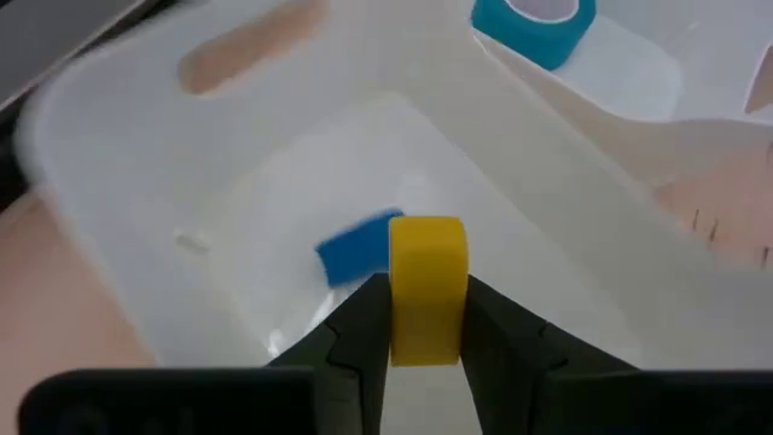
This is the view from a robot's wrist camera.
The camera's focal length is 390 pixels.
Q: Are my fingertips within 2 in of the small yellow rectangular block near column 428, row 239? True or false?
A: True
